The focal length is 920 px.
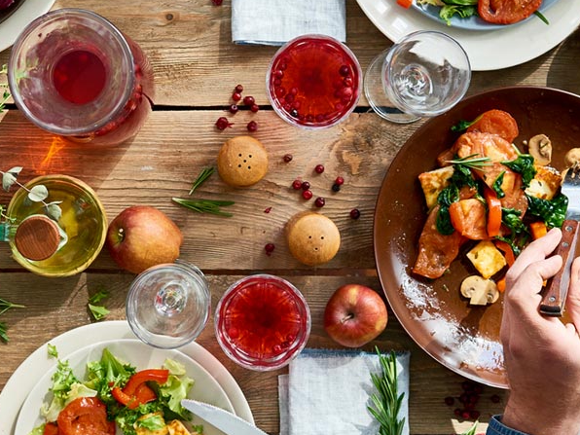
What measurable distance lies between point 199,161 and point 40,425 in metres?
0.76

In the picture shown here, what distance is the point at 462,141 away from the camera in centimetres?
226

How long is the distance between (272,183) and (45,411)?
80cm

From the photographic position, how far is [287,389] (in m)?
2.32

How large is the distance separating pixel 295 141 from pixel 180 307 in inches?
20.1

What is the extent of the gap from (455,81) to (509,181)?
0.27 metres

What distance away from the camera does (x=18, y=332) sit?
2.26m

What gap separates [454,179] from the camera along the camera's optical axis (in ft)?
7.41

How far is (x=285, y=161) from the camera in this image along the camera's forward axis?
7.67 ft

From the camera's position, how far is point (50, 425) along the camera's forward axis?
2196 mm

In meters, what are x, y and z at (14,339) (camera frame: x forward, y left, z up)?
(2.26, 0.70, -0.31)

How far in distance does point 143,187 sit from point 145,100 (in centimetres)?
23

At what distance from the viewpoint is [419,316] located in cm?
233

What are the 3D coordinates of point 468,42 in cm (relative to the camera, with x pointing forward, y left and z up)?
(231, -43, 43)

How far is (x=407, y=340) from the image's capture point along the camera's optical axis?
2392 millimetres

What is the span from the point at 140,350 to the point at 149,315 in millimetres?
102

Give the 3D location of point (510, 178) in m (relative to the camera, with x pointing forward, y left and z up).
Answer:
(2.27, -0.52, 0.09)

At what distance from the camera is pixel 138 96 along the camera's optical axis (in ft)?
6.94
